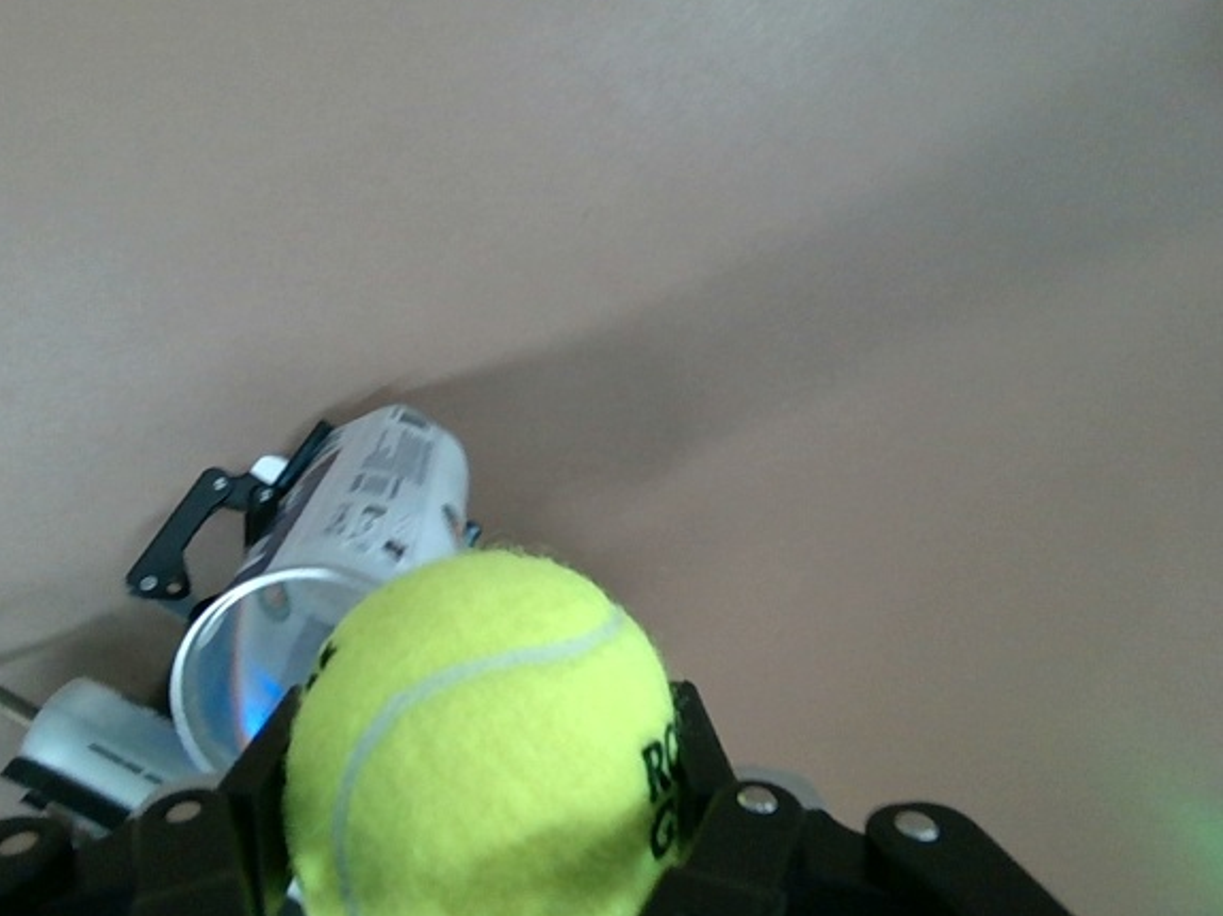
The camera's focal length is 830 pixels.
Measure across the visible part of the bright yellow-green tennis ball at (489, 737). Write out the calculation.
Actual size ≈ 6.0 cm
Edges: (292, 737), (674, 737)
Size in the image = 674 − 292 = 382 px
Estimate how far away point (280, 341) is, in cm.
40.1
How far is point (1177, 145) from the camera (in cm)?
40.4
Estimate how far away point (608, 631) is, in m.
0.135
